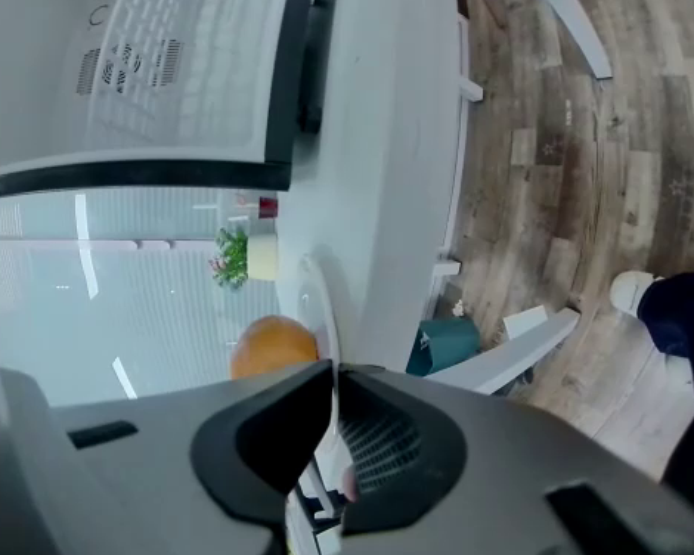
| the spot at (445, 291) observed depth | 39.7 inches |
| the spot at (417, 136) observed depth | 3.3 inches |
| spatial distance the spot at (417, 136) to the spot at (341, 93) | 3.2 inches |
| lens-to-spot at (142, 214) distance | 19.5 inches |
